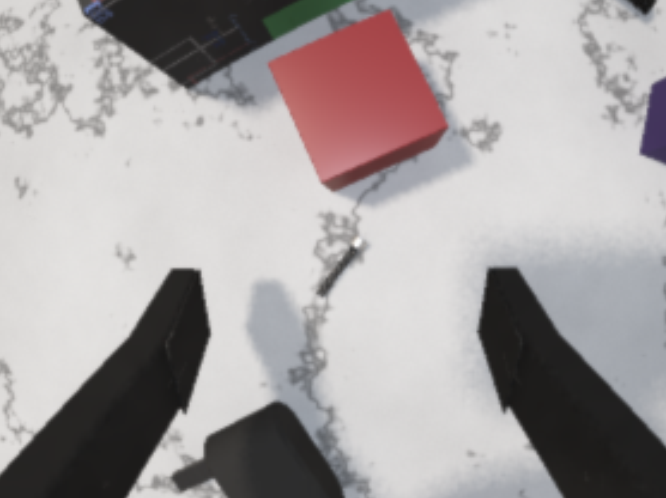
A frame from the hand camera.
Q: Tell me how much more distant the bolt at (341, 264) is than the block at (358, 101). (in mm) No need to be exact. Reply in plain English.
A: The distance from the camera to the bolt at (341, 264) exceeds that to the block at (358, 101) by 31 millimeters.
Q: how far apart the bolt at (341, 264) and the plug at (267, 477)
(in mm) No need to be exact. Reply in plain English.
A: The direct distance between the bolt at (341, 264) and the plug at (267, 477) works out to 64 millimeters.
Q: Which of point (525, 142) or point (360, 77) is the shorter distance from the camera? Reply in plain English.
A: In the comparison between point (525, 142) and point (360, 77), the closer to the camera is point (360, 77).
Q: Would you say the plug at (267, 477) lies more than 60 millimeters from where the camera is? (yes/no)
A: Yes
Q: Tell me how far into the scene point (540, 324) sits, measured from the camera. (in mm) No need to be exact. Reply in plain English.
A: The distance between the lens and point (540, 324) is 101 millimeters.
